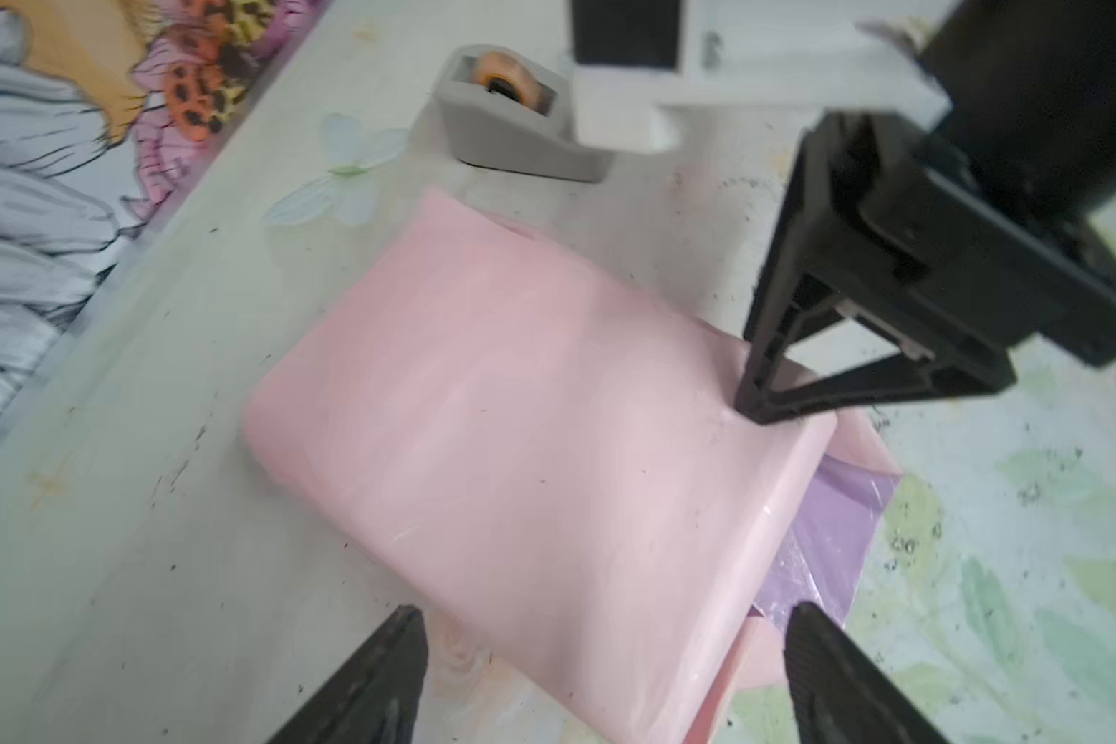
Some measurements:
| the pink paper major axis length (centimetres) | 20.3 |
